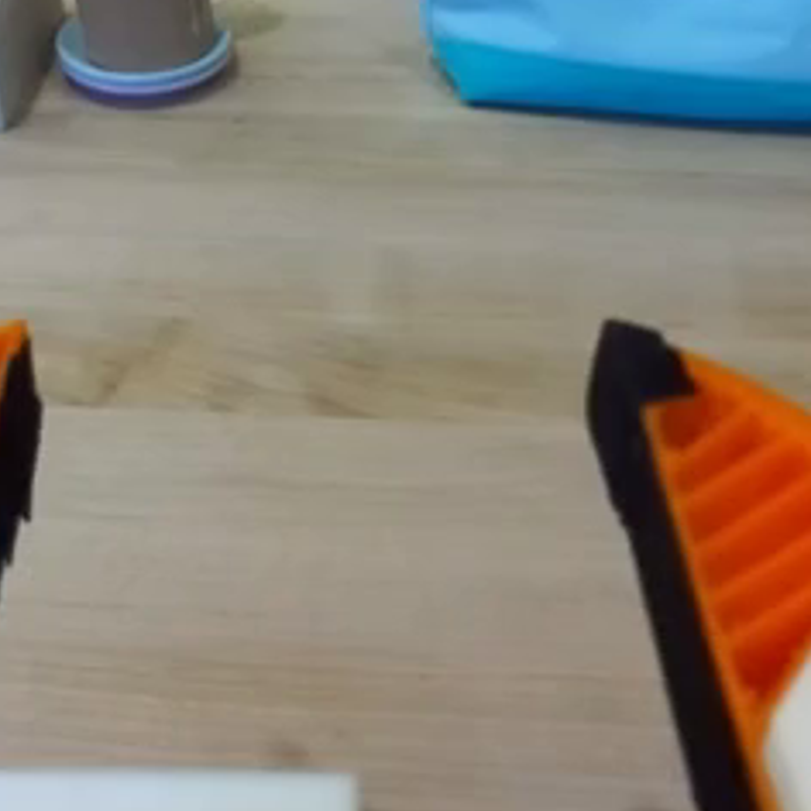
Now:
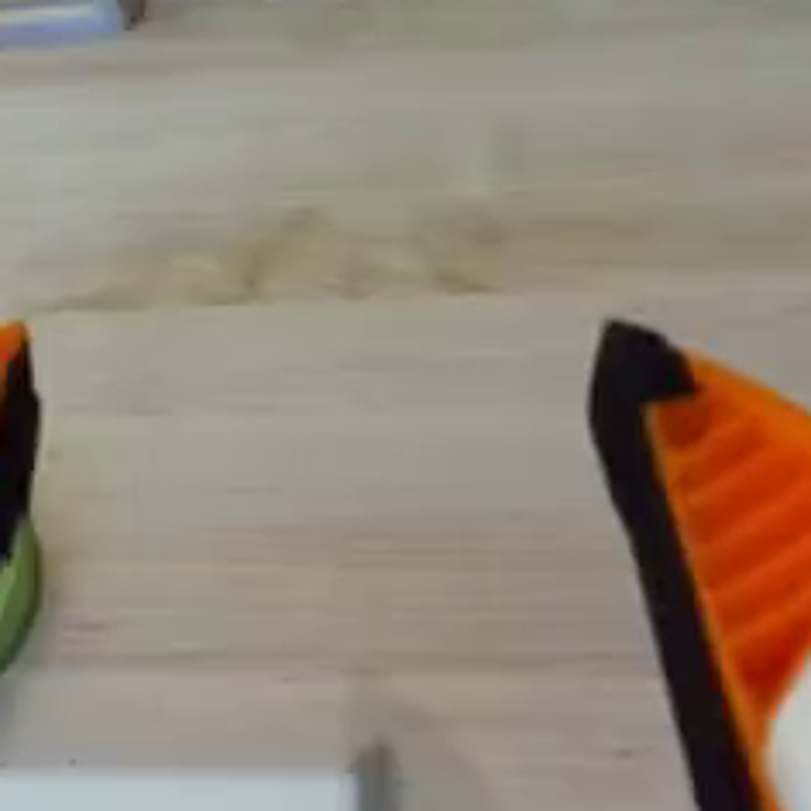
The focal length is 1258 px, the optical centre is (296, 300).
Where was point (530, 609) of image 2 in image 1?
[395, 760]
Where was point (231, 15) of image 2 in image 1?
[117, 129]
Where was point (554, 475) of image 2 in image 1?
[428, 615]
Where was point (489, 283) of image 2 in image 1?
[368, 411]
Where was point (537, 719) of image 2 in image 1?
out of view
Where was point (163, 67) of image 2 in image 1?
[39, 169]
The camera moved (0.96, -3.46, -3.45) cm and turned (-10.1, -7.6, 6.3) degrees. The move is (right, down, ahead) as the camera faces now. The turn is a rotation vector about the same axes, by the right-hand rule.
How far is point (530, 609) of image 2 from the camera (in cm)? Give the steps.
In image 1: (395, 760)
Lens distortion: small
Without the rotation = (395, 760) rotated by (10.1, 7.6, -6.3) degrees = (594, 507)
Disparity in y = 507 − 609 = -102 px
Pixels from centre = 507 − 300 = 207 px
Depth = (focal length × move down − pixels from centre × move ahead) / disparity = (1258 × (-3.46) − 207 × (-3.45)) / (-102) = (-4352.68 − (-714.15)) / (-102) = -3638.53 / (-102) = 35.7 cm
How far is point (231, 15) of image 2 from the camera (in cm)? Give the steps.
In image 1: (117, 129)
Lens distortion: small
Without the rotation = (117, 129) rotated by (10.1, 7.6, -6.3) degrees = (251, -89)
Disparity in y = -89 − 15 = -104 px
Pixels from centre = -89 − 300 = -389 px
Depth = (focal length × move down − pixels from centre × move ahead) / disparity = (1258 × (-3.46) − (-389) × (-3.45)) / (-104) = (-4352.68 − 1342.05) / (-104) = -5694.73 / (-104) = 54.8 cm
